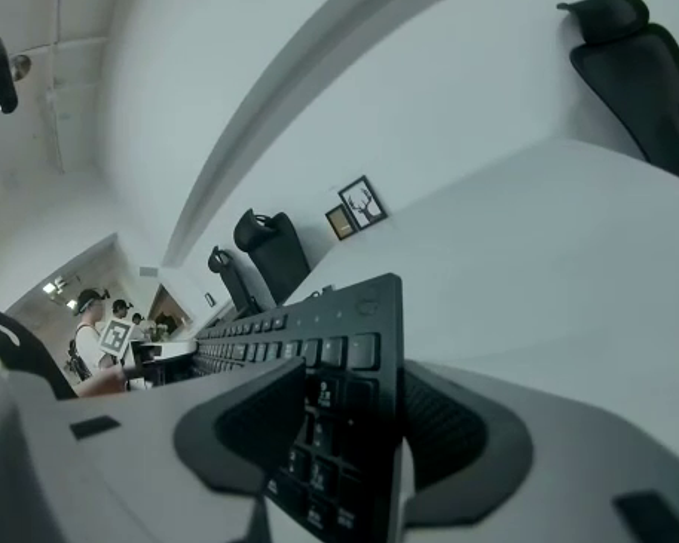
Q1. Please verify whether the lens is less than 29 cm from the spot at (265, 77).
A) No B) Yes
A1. A

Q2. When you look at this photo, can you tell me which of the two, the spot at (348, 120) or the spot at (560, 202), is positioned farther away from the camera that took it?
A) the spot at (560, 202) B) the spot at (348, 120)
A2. B

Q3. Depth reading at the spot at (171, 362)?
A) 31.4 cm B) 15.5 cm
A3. A

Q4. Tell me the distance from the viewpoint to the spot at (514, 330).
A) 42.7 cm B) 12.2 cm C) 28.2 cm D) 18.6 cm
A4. D

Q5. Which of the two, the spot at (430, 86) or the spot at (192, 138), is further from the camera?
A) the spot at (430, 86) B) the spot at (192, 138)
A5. B

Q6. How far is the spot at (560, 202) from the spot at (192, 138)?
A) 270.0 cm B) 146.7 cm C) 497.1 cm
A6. B

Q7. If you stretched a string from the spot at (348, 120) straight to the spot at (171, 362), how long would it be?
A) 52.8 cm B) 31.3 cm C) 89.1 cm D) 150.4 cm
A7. C

